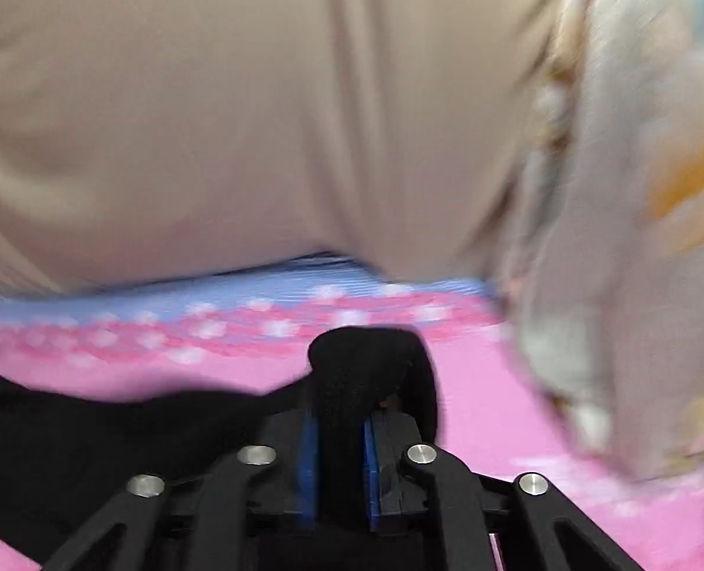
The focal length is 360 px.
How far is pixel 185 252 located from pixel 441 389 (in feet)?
1.349

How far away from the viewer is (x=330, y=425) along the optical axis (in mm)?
95

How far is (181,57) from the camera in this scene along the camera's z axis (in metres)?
0.329

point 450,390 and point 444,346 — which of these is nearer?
point 450,390

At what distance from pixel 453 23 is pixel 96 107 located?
449 mm

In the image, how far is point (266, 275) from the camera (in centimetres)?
55.0

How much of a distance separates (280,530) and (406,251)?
0.456 metres

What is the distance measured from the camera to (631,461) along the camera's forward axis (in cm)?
24.7

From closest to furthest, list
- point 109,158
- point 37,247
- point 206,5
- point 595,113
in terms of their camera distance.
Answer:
point 595,113
point 206,5
point 109,158
point 37,247

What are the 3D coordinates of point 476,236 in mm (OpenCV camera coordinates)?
(170, -67, 474)

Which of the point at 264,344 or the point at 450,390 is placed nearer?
the point at 450,390

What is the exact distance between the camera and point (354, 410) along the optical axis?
97 mm

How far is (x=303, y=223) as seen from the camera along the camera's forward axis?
1.638 ft

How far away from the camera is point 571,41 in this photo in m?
0.270

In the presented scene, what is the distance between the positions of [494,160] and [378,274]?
0.227 meters

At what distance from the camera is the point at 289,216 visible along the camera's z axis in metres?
0.487

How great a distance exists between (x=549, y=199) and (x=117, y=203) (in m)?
0.548

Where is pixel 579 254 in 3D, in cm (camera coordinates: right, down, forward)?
(22.7, -3.2, 31.0)

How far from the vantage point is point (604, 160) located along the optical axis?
25.3 cm

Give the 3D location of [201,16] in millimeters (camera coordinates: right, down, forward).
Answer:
(-168, -310, 304)

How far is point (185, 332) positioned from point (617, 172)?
0.531 m

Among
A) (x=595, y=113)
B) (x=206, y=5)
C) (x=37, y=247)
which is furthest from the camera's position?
(x=37, y=247)

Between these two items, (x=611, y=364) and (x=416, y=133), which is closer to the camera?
(x=611, y=364)
